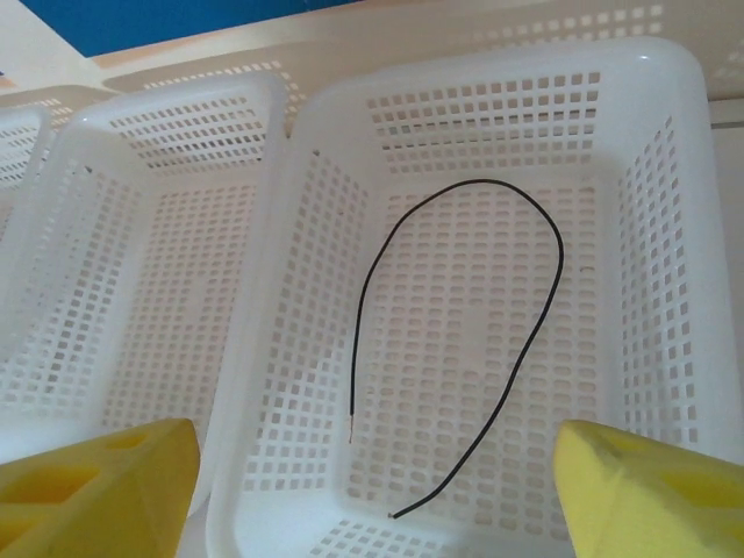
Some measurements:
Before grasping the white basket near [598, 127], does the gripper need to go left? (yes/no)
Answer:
no
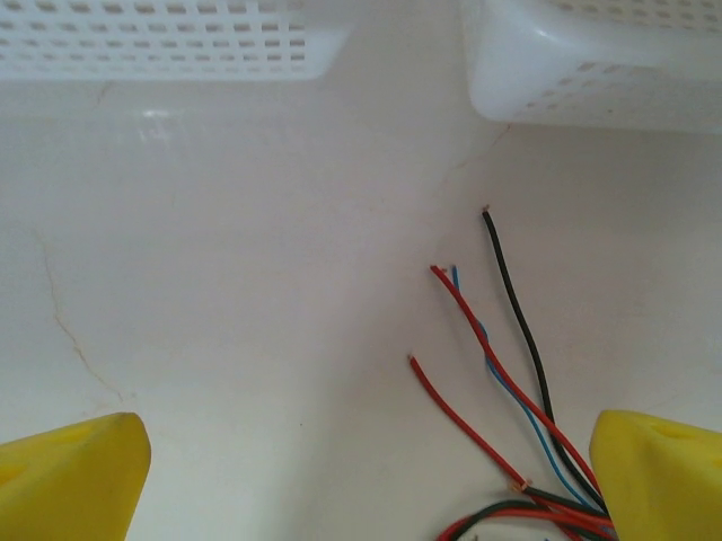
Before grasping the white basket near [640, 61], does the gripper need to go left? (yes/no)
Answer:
no
